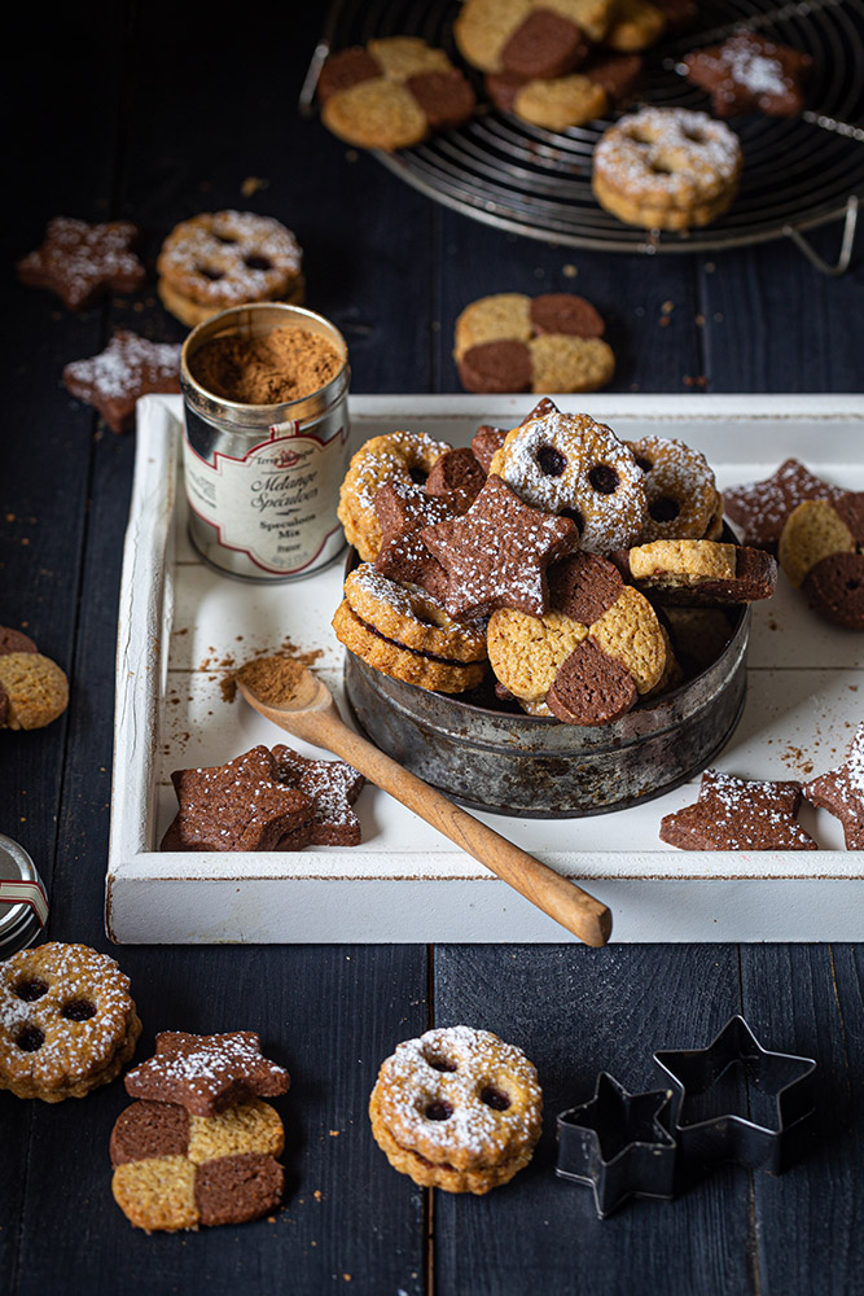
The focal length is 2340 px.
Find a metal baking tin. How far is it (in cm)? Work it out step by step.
Location: (547, 744)
Edge pixels: (376, 744), (729, 736)
Size in pixels = √((729 − 376)² + (744 − 736)²) = 353 px
Real size ≈ 11.2 cm
Depth = focal length × real size / size in pixels = 2340 × 11.2 / 353 = 74.2 cm
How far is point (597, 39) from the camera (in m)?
1.010
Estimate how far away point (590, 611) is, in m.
0.704
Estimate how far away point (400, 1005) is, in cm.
73.2
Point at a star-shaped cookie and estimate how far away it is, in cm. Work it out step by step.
Location: (206, 1072)
Edge pixels: (127, 1073), (285, 1071)
Size in pixels = √((285 − 127)² + (1073 − 1071)²) = 158 px
Real size ≈ 4.7 cm
Depth = focal length × real size / size in pixels = 2340 × 4.7 / 158 = 69.6 cm
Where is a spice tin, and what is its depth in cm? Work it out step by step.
Location: (266, 460)
Edge pixels: (263, 302), (268, 579)
Size in pixels = √((268 − 263)² + (579 − 302)²) = 277 px
Real size ≈ 9.5 cm
Depth = focal length × real size / size in pixels = 2340 × 9.5 / 277 = 80.3 cm
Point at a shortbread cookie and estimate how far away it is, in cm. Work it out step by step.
Location: (457, 1110)
Edge pixels: (371, 1095), (540, 1124)
Size in pixels = √((540 − 371)² + (1124 − 1095)²) = 171 px
Real size ≈ 5.0 cm
Depth = focal length × real size / size in pixels = 2340 × 5.0 / 171 = 68.4 cm
